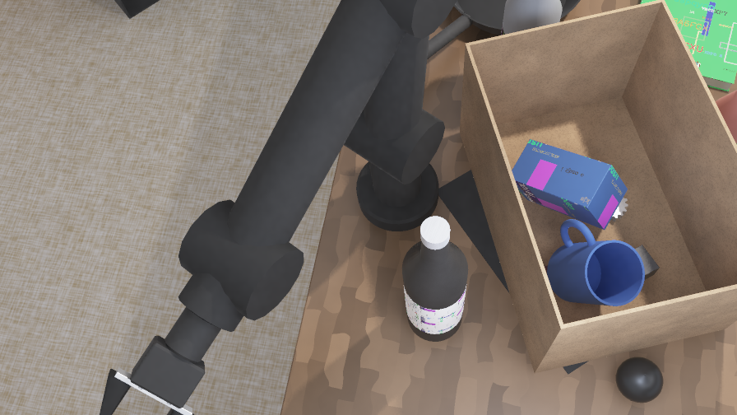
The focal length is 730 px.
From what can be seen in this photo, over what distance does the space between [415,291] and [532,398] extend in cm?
25.5

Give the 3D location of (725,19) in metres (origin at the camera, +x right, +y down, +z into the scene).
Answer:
(0.561, -0.296, 1.144)

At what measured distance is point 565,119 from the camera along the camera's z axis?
1.112 meters

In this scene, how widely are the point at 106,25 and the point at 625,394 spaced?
81.37 inches

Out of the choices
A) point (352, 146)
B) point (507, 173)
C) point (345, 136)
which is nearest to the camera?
point (345, 136)

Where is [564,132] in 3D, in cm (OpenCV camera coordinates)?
(29.8, -11.4, 110.3)

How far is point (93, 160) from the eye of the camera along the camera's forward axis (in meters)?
2.175

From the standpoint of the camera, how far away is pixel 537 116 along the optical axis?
1118 millimetres

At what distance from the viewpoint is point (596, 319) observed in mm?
762

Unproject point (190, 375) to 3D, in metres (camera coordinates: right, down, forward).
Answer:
(-0.188, 0.177, 0.767)

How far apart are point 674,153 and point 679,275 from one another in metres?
0.167

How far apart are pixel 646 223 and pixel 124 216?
1.520m

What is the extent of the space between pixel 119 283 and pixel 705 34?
1564 mm

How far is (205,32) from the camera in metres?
2.343

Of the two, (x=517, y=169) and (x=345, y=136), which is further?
(x=517, y=169)

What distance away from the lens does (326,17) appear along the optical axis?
7.640 feet

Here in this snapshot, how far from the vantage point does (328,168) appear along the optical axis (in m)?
0.746

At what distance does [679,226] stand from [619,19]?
303 millimetres

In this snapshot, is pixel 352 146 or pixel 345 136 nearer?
pixel 345 136

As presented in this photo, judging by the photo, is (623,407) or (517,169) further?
(517,169)

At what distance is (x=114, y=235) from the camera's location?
2065mm

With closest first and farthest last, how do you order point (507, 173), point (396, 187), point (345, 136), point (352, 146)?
point (345, 136), point (507, 173), point (352, 146), point (396, 187)

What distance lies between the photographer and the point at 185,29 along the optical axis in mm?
2356
